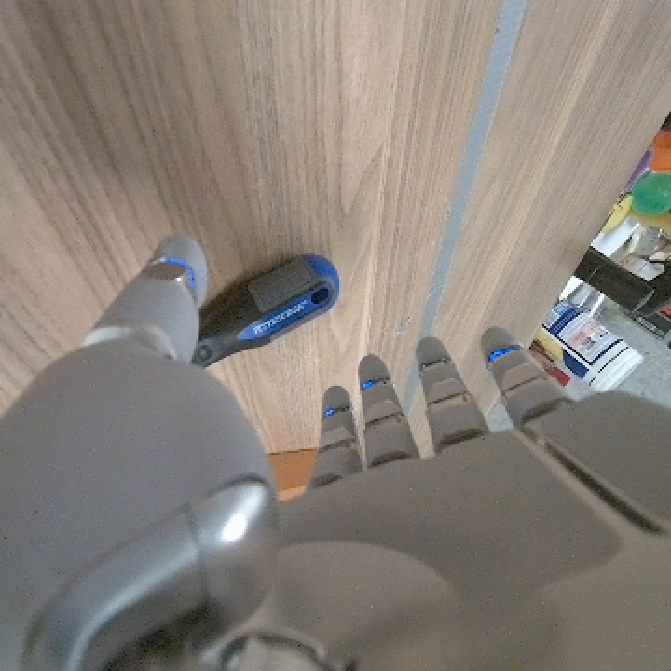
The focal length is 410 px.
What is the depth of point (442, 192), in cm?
28.2
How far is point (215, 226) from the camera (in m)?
0.204
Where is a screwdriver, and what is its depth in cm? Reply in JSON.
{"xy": [263, 310], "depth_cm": 22.2}
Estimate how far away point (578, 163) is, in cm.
35.4
